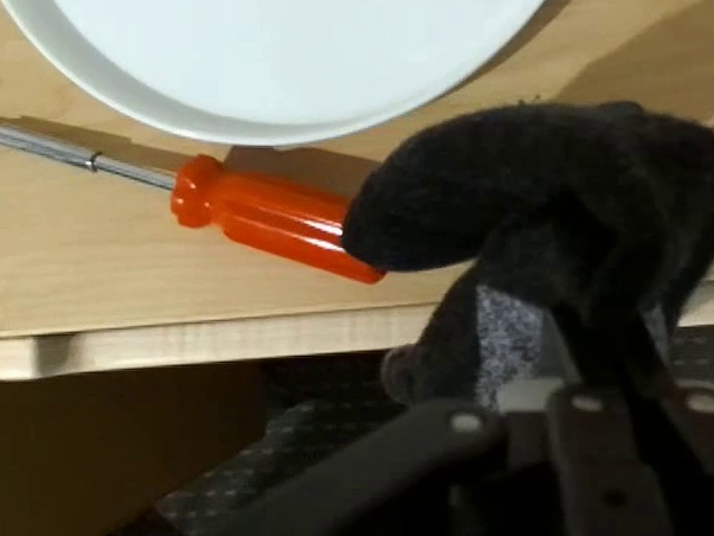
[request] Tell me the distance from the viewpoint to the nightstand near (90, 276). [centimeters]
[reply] 36.9
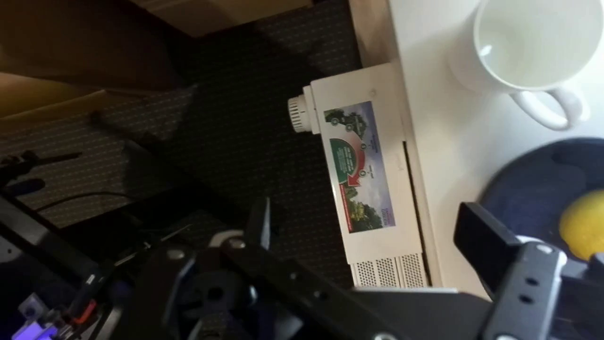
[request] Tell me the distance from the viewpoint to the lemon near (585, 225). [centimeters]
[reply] 31.4
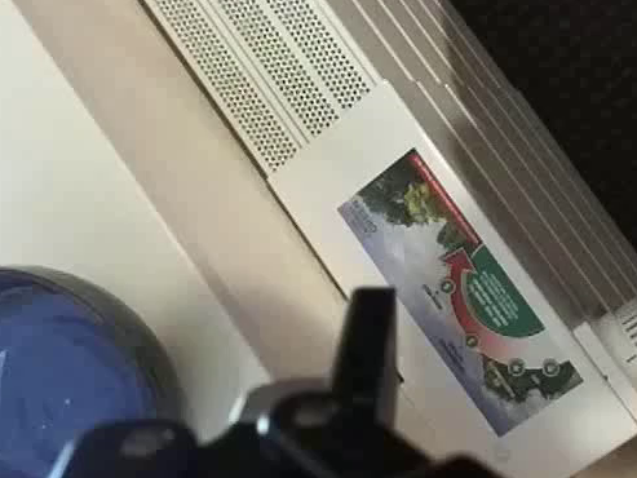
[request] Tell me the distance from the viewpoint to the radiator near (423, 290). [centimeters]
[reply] 67.7
